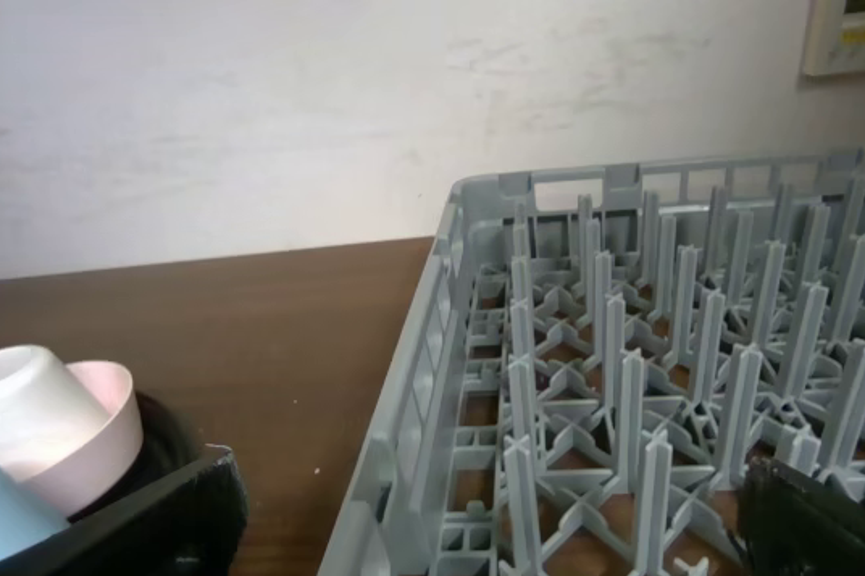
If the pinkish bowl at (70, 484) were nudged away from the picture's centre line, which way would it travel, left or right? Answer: Left
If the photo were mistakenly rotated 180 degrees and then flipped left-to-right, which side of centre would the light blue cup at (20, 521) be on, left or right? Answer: Left
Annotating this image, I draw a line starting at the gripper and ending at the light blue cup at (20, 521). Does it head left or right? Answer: Left
